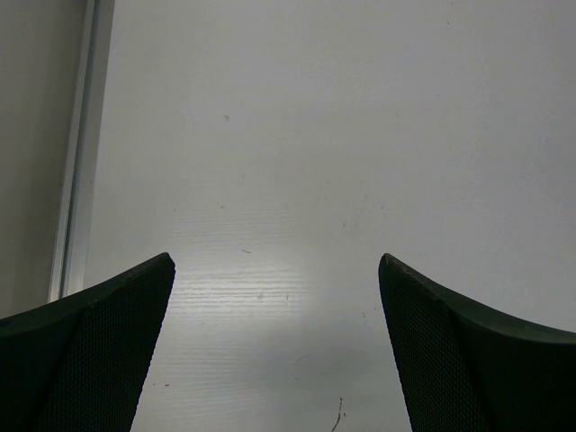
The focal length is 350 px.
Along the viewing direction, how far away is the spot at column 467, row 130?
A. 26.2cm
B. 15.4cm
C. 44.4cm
C
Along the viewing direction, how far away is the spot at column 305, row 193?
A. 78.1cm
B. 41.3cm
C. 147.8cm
B
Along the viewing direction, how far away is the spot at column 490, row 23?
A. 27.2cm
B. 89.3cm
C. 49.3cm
C
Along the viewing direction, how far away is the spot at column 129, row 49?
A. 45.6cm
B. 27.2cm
A
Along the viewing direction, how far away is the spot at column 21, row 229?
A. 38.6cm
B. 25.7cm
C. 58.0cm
A
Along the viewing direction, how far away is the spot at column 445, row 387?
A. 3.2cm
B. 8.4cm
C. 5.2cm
B
